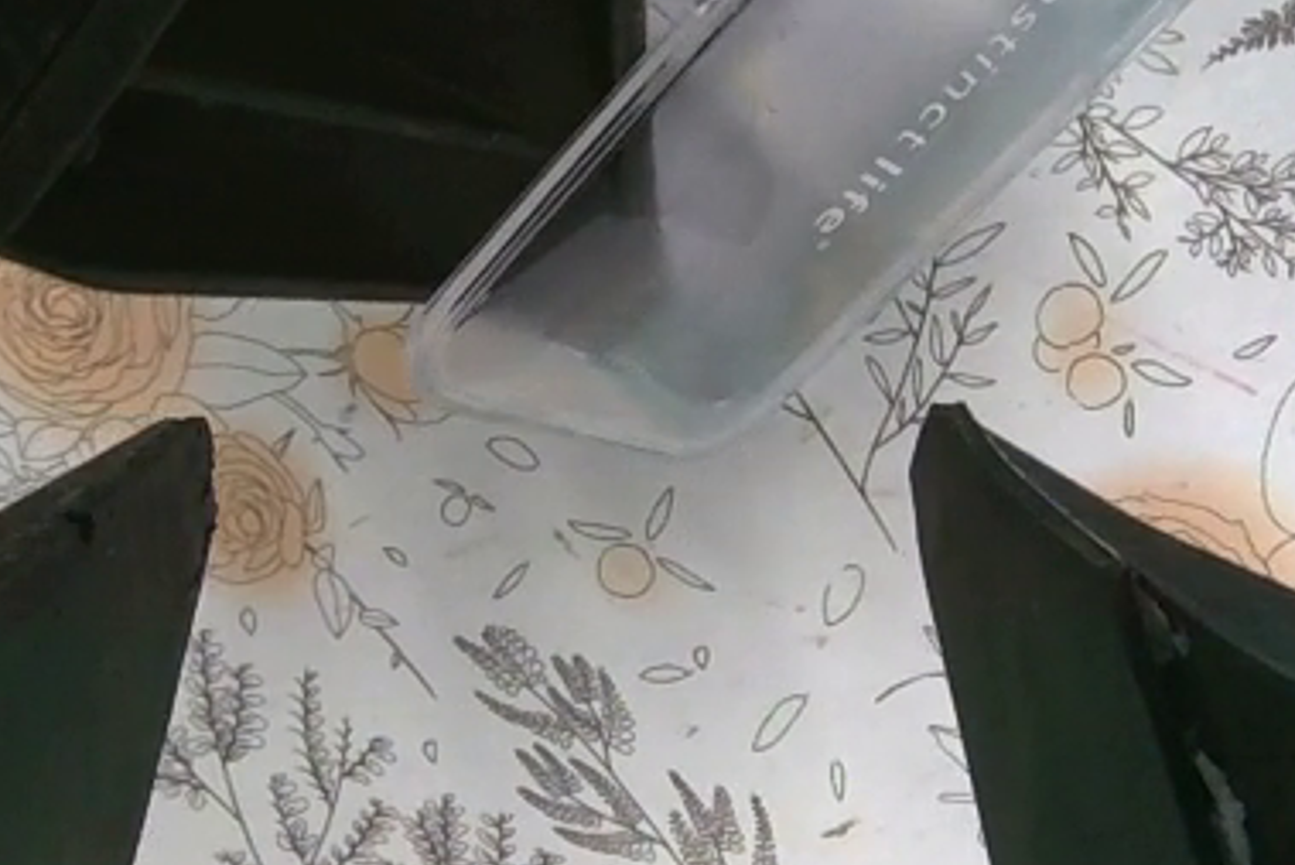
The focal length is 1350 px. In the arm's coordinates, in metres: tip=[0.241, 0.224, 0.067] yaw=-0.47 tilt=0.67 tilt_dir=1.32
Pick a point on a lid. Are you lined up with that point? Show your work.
Lid: at (654, 241)
Where the gripper would land if it went straight down: (626, 327)
Gap right in the image ≈ 0.008 m
Gap up in the image ≈ 0.022 m
Image right, in the arm's axes = (cos(yaw), sin(yaw)) = (cos(-0.47), sin(-0.47)) = (0.892, -0.453)
Image up, in the arm's axes = (-sin(yaw), cos(yaw)) = (0.453, 0.892)
Move = gap right × image right + gap up × image up = 0.008 × (0.892, -0.453) + 0.022 × (0.453, 0.892) = (0.017, 0.016) m
New position = tip + move = (0.241, 0.224) + (0.017, 0.016) = (0.258, 0.240) m
Distance to move = √(0.017² + 0.016²) = 0.023 m
Lined up (within 0.02 m)? 0.023 ≥ 0.02, so no
